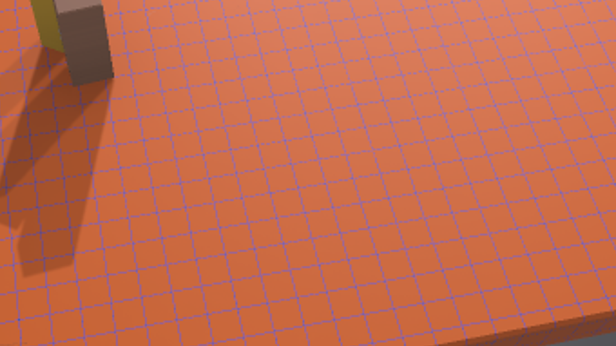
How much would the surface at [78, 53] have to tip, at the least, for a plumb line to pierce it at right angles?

90 deg.

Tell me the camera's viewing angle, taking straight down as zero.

31 deg.

